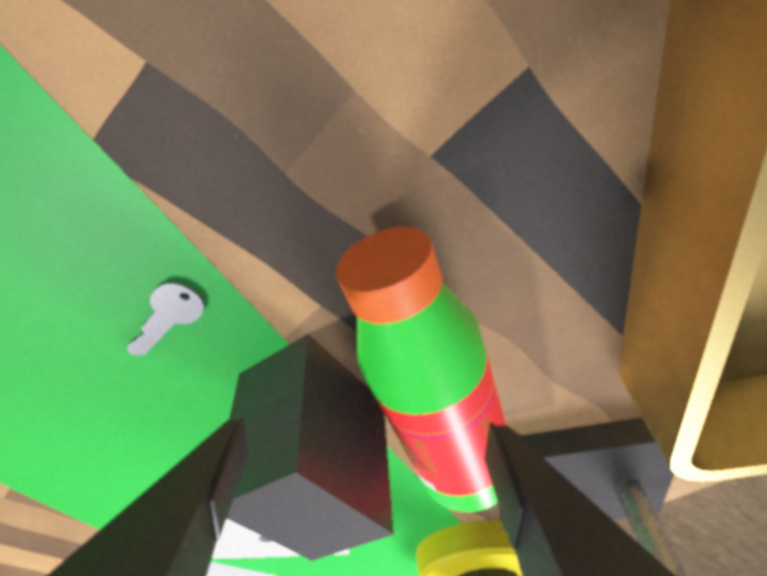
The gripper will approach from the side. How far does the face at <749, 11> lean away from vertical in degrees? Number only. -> 0
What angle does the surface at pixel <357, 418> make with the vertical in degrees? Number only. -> 0
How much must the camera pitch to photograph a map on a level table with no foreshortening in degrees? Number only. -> 38
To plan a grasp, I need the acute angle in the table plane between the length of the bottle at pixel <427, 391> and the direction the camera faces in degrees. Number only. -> 14
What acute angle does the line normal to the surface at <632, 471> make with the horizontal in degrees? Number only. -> 89
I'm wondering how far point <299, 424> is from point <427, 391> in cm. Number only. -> 4.4
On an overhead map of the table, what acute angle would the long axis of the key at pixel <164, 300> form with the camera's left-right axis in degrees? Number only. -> 44
